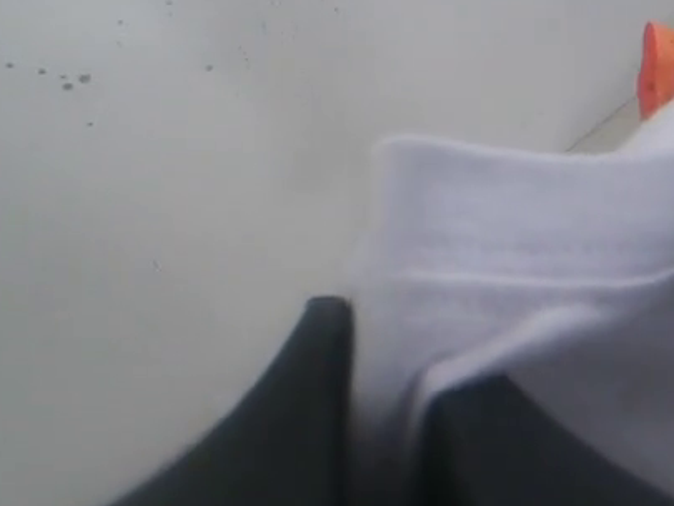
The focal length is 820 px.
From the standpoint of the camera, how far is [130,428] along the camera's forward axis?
648 millimetres

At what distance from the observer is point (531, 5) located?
22.75 inches

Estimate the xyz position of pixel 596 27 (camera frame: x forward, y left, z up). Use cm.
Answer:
(62.5, -20.4, 17.7)

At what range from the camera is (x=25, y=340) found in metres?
0.547

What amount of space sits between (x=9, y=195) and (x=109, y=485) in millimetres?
294

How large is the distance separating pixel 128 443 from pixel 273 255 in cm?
18.8

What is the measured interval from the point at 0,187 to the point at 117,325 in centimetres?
14.3

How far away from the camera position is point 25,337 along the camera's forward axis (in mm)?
545

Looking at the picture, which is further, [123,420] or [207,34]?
[123,420]

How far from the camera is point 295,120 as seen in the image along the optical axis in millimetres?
537

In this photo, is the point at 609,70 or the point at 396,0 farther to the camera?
the point at 609,70

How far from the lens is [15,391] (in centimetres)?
57.1

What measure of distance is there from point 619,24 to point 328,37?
27.0 centimetres

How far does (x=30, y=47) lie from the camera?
422 mm

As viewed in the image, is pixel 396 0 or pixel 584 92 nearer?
pixel 396 0

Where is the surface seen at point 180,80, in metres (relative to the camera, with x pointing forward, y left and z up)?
(0.477, 0.092, 0.101)

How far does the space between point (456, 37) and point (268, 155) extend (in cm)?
15.6

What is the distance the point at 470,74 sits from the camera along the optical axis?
0.589 m

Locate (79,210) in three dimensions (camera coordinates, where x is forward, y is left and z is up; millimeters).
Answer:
(502, 155, 26)

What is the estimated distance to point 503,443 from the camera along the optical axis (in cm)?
8.2

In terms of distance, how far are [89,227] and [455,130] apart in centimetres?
27.5
